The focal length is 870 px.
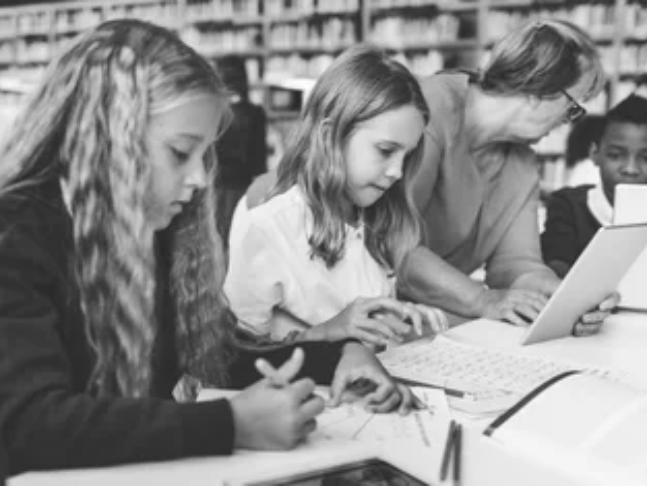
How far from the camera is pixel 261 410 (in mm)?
825

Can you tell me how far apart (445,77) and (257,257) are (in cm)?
66

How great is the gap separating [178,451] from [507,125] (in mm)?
1196

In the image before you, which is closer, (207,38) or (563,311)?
(563,311)

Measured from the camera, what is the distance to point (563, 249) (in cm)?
235

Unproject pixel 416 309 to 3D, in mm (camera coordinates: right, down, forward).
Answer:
(136, 97, 1274)

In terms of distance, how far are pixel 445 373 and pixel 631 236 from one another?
385 mm

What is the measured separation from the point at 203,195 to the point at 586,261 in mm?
553

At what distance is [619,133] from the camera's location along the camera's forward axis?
7.67 ft

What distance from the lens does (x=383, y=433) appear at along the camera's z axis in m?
0.90

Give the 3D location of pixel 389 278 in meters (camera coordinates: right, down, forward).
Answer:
(0.12, 0.06, 1.60)

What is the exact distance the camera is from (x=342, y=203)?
1.48m

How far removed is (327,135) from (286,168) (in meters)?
0.12

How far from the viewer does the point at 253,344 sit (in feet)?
4.08

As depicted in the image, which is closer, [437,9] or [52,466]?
[52,466]

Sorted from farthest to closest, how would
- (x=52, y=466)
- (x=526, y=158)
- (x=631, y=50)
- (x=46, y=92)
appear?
(x=631, y=50), (x=526, y=158), (x=46, y=92), (x=52, y=466)

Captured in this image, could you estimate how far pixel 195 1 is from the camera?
8167 millimetres

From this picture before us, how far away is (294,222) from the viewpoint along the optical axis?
4.78 feet

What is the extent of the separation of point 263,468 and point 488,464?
0.21 meters

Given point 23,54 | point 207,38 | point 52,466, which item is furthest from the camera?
point 23,54

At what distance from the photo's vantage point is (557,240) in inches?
93.1

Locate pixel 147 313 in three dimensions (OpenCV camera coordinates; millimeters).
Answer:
(-204, 82, 1014)

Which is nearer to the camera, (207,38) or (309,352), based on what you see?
(309,352)
